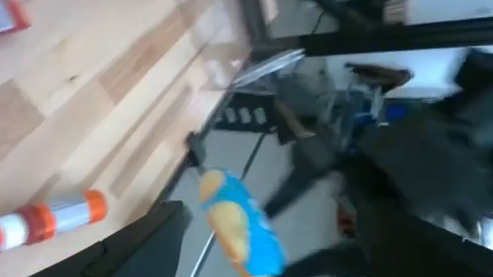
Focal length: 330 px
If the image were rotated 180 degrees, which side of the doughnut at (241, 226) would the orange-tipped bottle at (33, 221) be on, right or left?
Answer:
right
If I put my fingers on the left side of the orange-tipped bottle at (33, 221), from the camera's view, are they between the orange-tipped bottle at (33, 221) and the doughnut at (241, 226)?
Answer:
no
